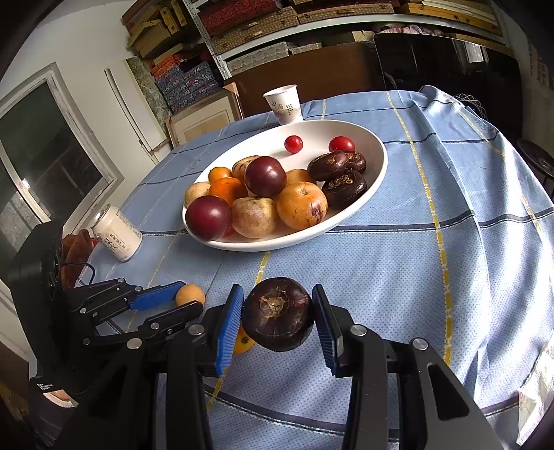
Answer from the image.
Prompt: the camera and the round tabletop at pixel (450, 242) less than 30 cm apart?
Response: Yes.

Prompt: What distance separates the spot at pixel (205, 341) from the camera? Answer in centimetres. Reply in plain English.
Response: The spot at pixel (205, 341) appears at a camera distance of 7.3 cm.

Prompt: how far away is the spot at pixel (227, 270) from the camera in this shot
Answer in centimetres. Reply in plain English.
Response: The distance between the lens and the spot at pixel (227, 270) is 20.5 cm.

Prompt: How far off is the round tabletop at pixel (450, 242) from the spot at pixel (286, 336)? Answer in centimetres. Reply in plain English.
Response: A string stretched from the spot at pixel (286, 336) to the round tabletop at pixel (450, 242) would measure 14.9 cm.

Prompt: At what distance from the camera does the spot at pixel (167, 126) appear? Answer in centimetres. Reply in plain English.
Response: From where the picture was taken, the spot at pixel (167, 126) is about 132.5 cm away.

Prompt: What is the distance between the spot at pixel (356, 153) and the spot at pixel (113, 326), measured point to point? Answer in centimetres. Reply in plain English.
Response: A string stretched from the spot at pixel (356, 153) to the spot at pixel (113, 326) would measure 38.1 cm.

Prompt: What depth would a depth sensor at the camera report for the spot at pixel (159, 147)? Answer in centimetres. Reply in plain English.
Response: Looking through the camera, the spot at pixel (159, 147) is about 135.3 cm away.

